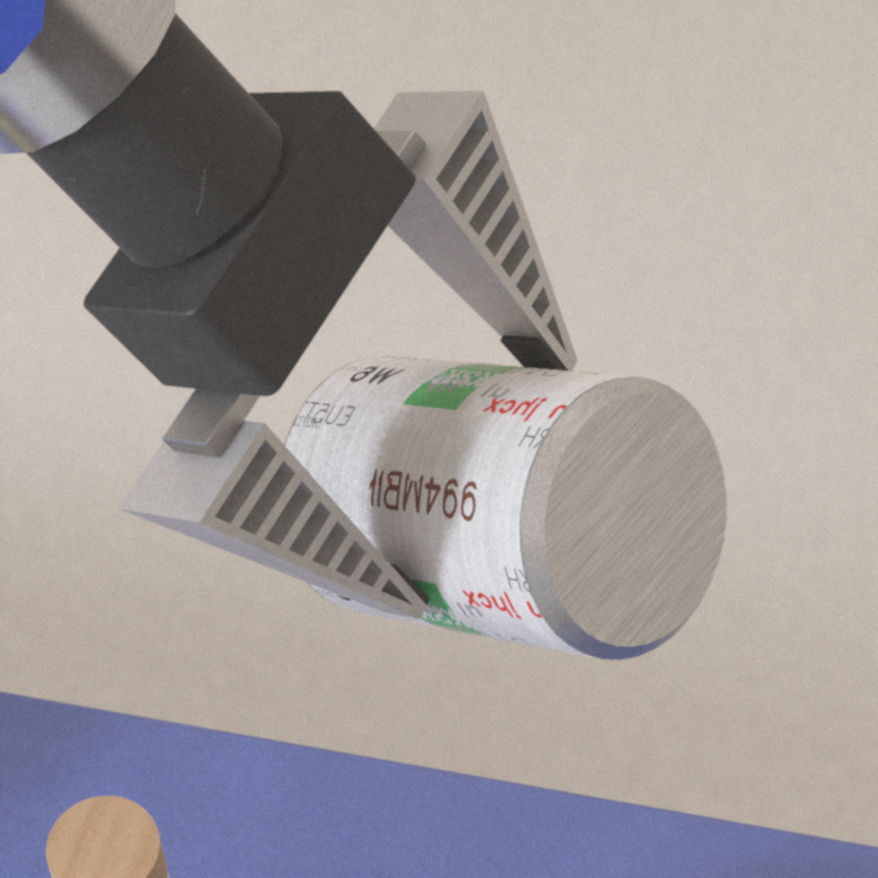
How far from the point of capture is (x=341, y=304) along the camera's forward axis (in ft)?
7.468

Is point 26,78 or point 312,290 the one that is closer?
point 26,78

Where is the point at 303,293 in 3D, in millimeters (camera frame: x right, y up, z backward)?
(-33, 36, -713)

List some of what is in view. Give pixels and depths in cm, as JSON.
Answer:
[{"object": "can", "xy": [524, 497], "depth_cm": 73.1}]

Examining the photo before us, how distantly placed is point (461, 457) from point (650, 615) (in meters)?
0.065

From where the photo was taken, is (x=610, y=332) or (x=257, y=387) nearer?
(x=257, y=387)

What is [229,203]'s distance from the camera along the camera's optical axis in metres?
0.698

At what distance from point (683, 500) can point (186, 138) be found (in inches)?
6.66

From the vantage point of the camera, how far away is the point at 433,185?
0.748m

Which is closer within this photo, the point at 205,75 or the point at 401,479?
the point at 205,75

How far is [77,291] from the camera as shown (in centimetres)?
229.4

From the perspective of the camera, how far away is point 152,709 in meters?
2.077

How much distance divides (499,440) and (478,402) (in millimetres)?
20

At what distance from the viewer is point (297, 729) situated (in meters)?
2.063

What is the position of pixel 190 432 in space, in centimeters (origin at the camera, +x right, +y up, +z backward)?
(-6.2, 0.2, -72.4)

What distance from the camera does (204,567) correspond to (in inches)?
84.38

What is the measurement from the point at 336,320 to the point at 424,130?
1.509 meters

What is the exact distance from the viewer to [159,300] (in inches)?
27.79
